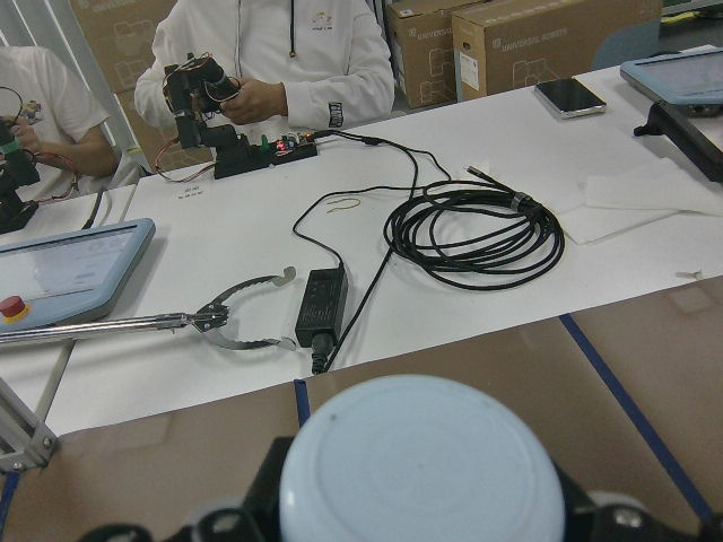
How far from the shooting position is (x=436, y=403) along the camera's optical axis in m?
0.132

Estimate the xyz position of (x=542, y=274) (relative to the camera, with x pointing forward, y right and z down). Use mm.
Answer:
(617, 210, 5)

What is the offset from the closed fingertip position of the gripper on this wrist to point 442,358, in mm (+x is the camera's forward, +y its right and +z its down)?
(286, 55, 17)

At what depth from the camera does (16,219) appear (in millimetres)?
959

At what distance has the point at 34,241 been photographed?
830 mm

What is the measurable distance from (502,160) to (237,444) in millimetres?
614

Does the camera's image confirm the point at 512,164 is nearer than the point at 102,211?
Yes

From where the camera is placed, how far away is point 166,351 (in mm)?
627

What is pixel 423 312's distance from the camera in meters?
0.604

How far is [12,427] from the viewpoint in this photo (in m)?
0.402

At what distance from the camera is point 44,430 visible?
43.3 cm

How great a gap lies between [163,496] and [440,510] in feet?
1.144

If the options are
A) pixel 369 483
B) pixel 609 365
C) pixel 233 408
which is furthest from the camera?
pixel 233 408

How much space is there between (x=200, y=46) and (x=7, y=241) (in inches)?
24.28

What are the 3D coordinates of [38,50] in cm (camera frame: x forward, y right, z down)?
(125.2, -78.0, -53.1)

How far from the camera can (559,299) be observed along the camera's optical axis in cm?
58.1

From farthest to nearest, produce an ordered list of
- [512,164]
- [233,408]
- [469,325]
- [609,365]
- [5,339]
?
[512,164] > [5,339] > [469,325] > [233,408] > [609,365]

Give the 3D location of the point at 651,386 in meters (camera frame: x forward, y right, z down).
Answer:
(0.392, 0.215, 0.087)

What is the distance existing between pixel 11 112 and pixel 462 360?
125.7cm

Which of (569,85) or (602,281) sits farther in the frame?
(569,85)

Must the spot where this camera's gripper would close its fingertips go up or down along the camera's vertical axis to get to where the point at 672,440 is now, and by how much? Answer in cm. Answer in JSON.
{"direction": "down", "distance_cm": 5.8}

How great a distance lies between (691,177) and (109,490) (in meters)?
0.766

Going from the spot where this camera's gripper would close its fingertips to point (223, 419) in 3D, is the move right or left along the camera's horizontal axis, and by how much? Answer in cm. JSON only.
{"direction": "left", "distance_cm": 12.9}

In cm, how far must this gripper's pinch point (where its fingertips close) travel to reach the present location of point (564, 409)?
27.1

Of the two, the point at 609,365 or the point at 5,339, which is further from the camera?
the point at 5,339

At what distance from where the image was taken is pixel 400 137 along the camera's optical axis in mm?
970

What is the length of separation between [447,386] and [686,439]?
30.7 cm
